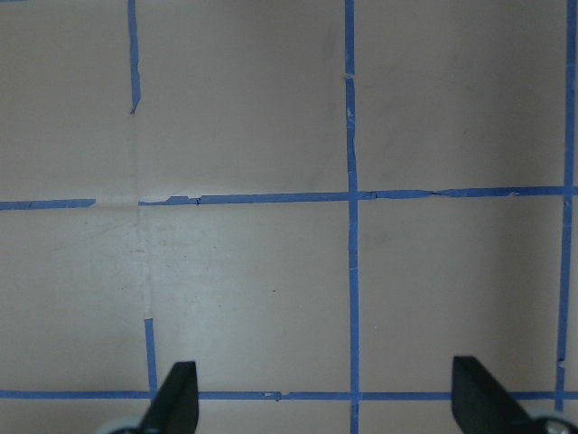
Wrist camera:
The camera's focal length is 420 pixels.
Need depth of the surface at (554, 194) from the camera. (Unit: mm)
468 millimetres.
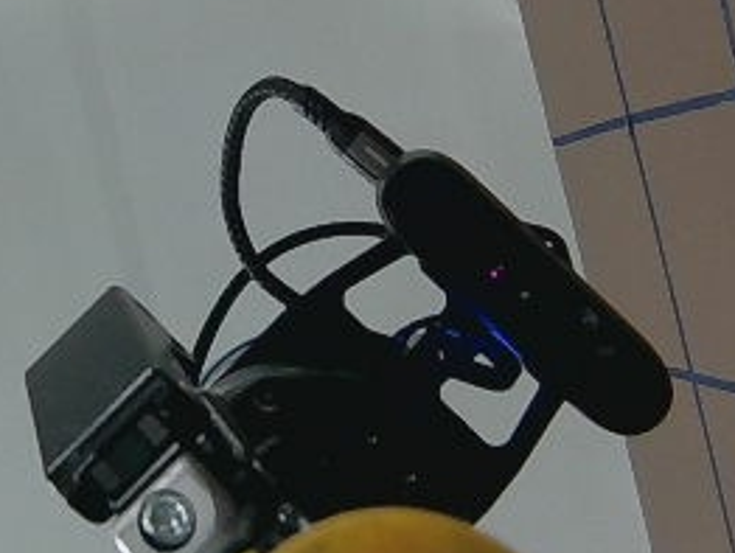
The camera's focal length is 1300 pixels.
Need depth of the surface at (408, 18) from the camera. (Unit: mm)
2480 millimetres.
